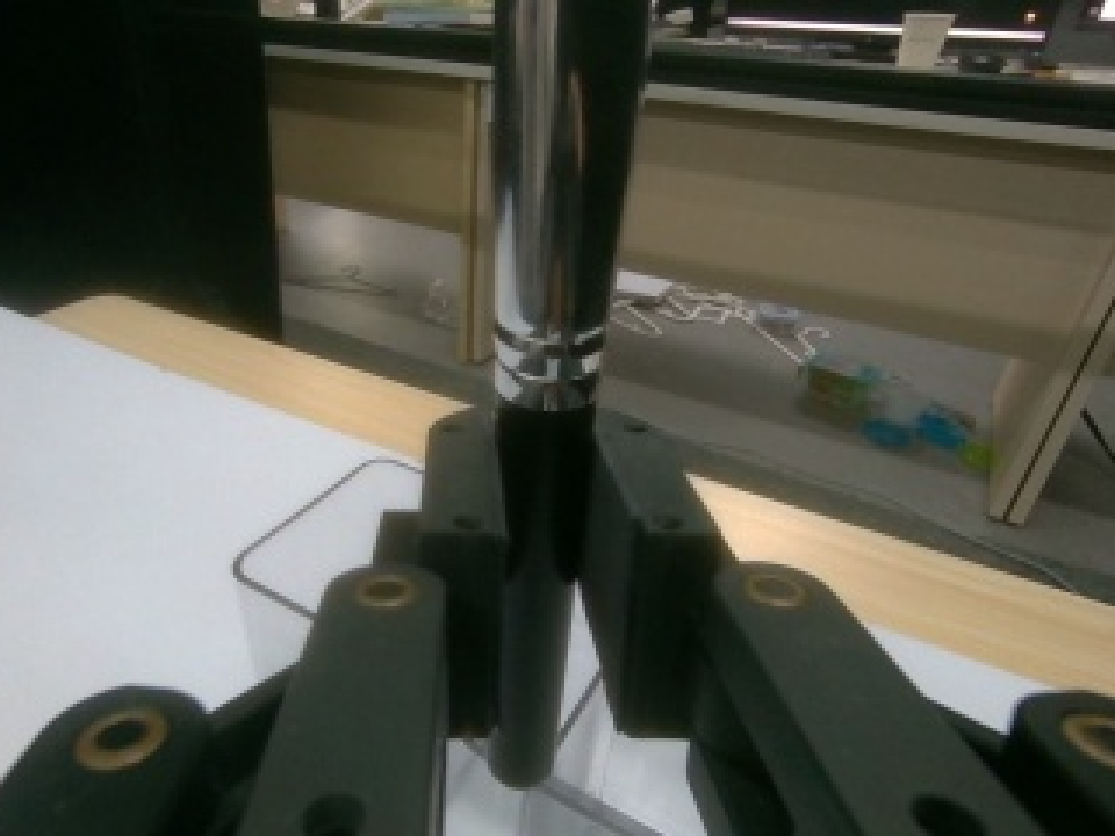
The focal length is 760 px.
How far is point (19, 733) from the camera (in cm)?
25.7
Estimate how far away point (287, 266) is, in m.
2.503
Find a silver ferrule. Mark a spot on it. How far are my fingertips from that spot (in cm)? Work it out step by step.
Where the fingertips would meet: pixel (525, 462), depth ≈ 11.2 cm
Silver ferrule: pixel (573, 43), depth ≈ 6.0 cm
Forward = object depth - fingertip depth = 6.0 - 11.2 = -5.2 cm
Right of the fingertips ≈ 0.0 cm
Down from the fingertips ≈ -3.6 cm
Distance = sqrt(forward^2 + right^2 + down^2) = sqrt((-5.2)^2 + 0.0^2 + (-3.6)^2) = 6.3 cm
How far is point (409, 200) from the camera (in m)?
1.776
